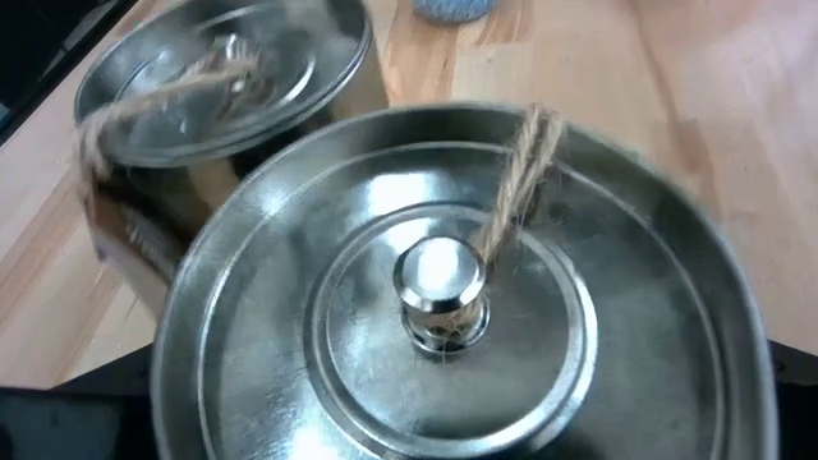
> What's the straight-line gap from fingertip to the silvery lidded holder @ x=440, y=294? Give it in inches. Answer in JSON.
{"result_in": 1.4}
